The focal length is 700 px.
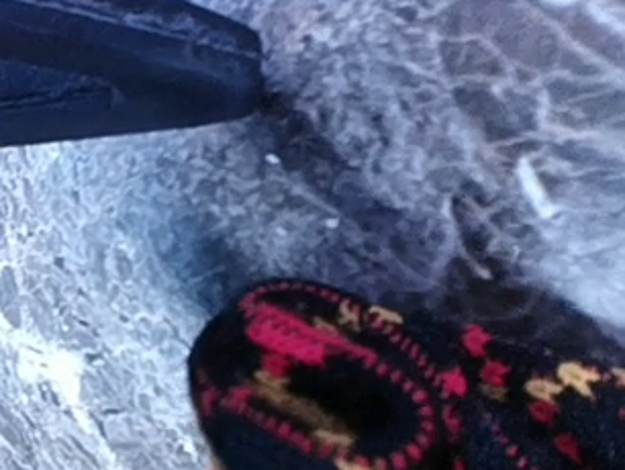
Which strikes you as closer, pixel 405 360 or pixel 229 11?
pixel 405 360

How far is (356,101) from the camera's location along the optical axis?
75 millimetres

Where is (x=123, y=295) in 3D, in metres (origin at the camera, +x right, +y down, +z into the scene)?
(-0.032, 0.010, 0.117)

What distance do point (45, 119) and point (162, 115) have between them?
1.6 centimetres

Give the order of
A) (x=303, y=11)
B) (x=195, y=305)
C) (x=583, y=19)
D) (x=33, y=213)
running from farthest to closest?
(x=33, y=213) → (x=195, y=305) → (x=303, y=11) → (x=583, y=19)

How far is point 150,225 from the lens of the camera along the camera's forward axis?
10.7 cm

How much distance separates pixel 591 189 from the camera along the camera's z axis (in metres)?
0.058

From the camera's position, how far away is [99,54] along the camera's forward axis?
0.068m

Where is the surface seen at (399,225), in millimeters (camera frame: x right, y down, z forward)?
(9, -1, 73)

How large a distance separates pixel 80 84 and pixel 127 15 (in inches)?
0.76

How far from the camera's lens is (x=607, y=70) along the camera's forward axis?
0.055 metres

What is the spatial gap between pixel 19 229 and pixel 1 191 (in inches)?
0.49

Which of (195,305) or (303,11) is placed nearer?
(303,11)

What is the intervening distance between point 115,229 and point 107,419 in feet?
0.133

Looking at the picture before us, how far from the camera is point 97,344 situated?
12.7 centimetres

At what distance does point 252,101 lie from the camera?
0.079m

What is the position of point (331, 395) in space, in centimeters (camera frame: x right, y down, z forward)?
(0.2, 1.5, 6.3)

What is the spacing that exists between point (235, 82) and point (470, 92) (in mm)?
26

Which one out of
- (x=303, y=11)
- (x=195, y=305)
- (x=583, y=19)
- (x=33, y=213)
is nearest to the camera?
(x=583, y=19)

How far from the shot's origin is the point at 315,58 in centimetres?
7.8

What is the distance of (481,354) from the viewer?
6.3cm

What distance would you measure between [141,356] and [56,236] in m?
0.035

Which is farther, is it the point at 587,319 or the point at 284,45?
the point at 284,45
